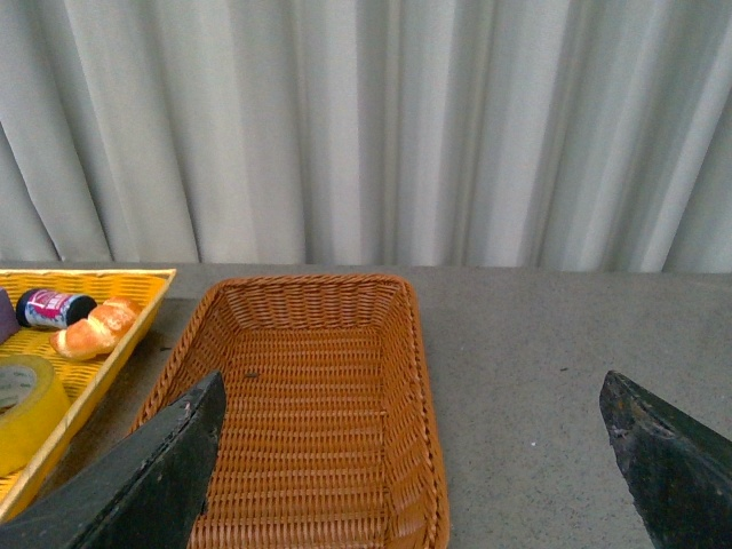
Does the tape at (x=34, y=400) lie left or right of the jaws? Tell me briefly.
The tape at (x=34, y=400)? left.
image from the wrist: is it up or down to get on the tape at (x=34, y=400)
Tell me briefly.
Down, in the image.
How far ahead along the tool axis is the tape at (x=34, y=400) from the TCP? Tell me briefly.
Around 204 mm forward.
